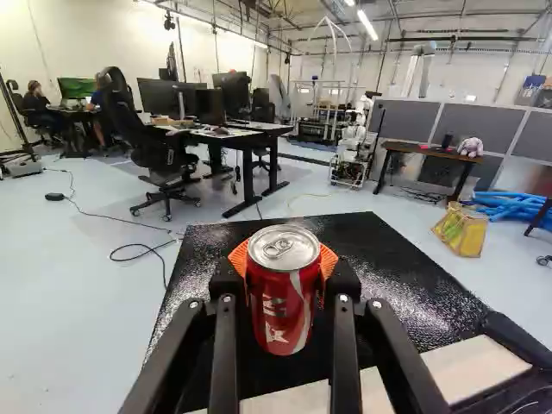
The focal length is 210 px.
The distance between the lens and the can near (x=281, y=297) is 14.6 centimetres.
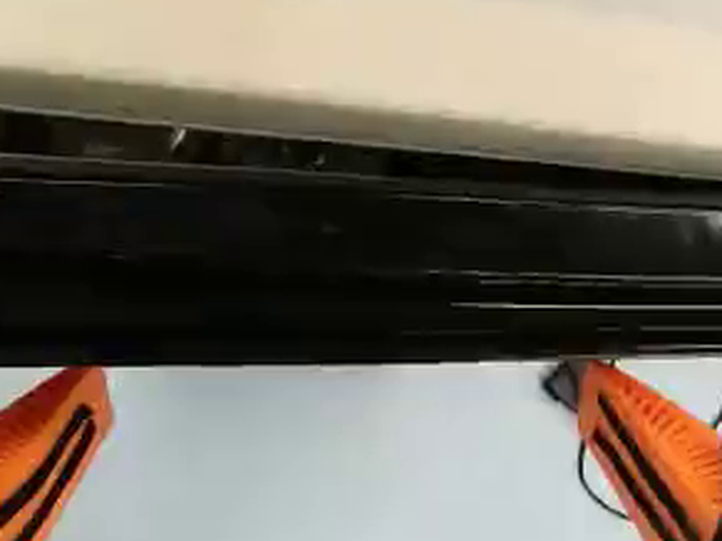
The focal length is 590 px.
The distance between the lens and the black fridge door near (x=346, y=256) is 13.2 centimetres.
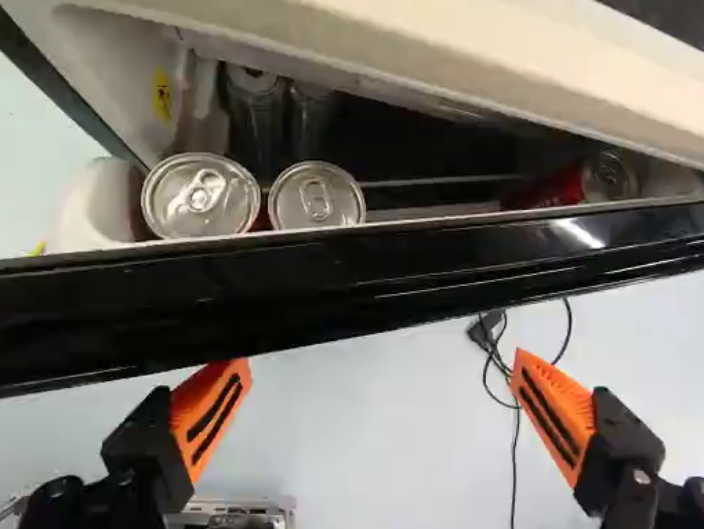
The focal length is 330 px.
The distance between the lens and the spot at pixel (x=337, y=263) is 13.3 centimetres.
